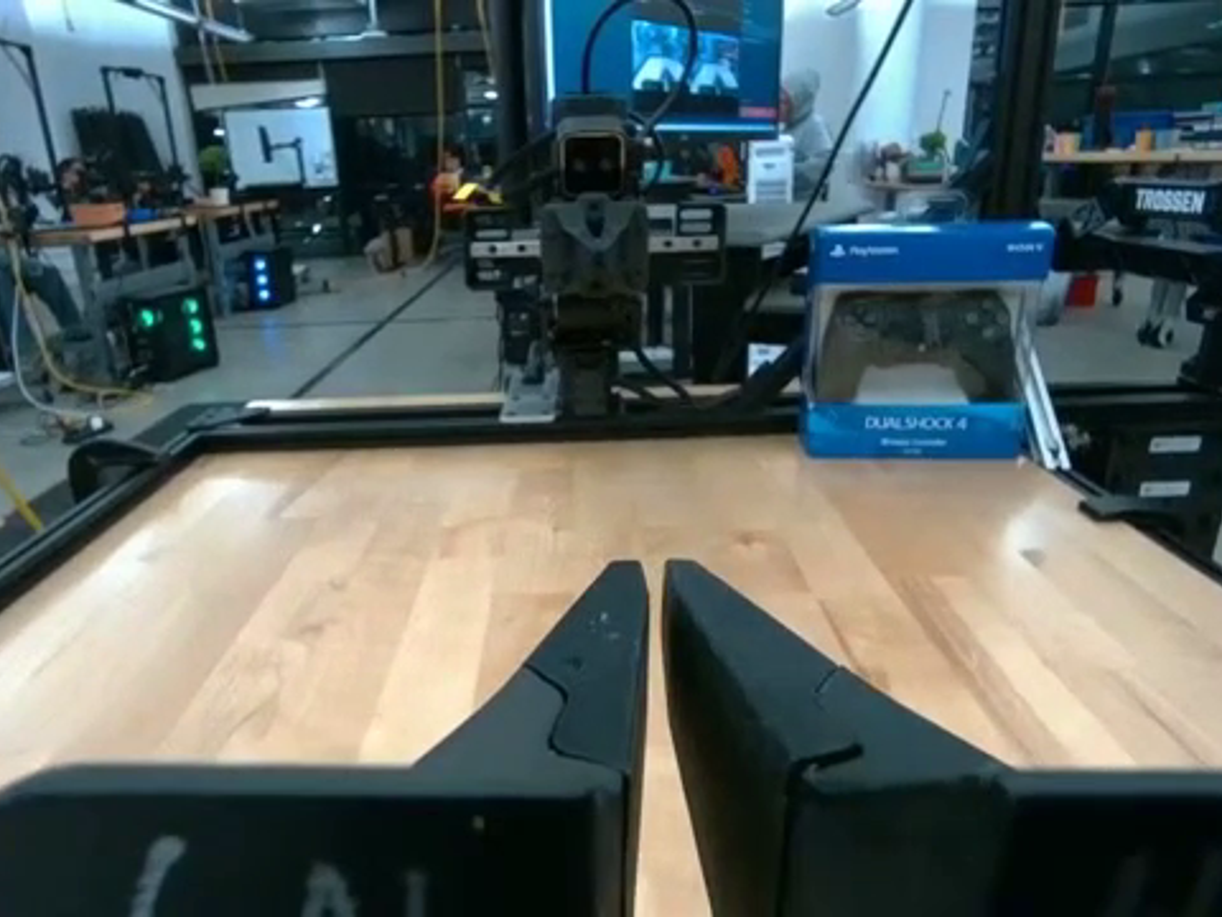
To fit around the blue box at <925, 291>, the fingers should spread 172 millimetres.
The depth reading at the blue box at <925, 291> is 643 millimetres.
